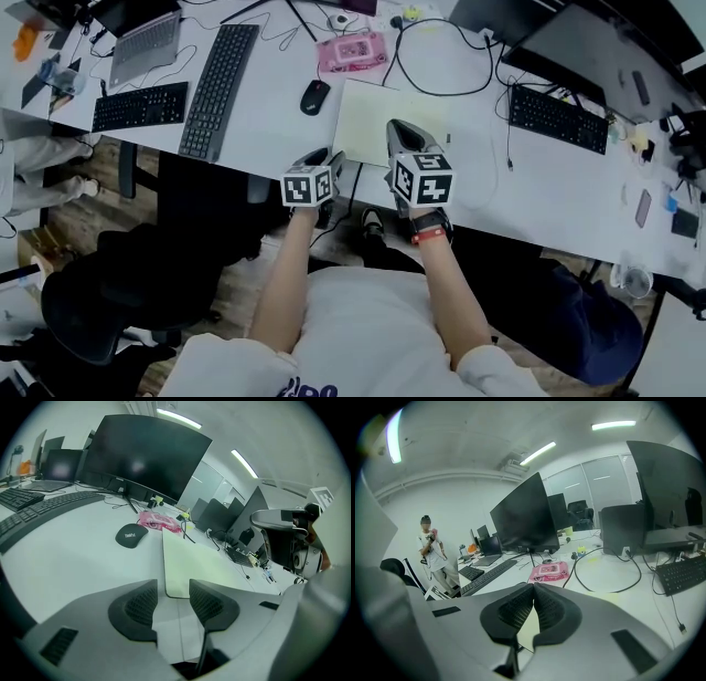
In terms of depth, which comes first from the camera: pixel (x=148, y=525) or the mouse at (x=130, y=536)? Tell me briefly.
Answer:
It's the mouse at (x=130, y=536).
In terms of depth, which comes first from the camera: pixel (x=142, y=529) or pixel (x=230, y=545)? Tell me briefly.
Answer:
It's pixel (x=142, y=529).
In terms of depth, which comes first from the camera: pixel (x=230, y=496) or pixel (x=126, y=475)? Tell me briefly.
Answer:
It's pixel (x=126, y=475).
In terms of depth, which comes first from the camera: pixel (x=159, y=481) or pixel (x=126, y=555)? Tell me briefly.
Answer:
It's pixel (x=126, y=555).
Let me check the distance from the mouse at (x=130, y=536) to pixel (x=159, y=481). [millimetres] Tell me briefly.
Answer:
Around 309 millimetres.
Not the pixel distance, the real one: how far is pixel (x=126, y=475) from pixel (x=148, y=525), in millimetres? Tell me briefly.
Answer:
It's about 291 millimetres.
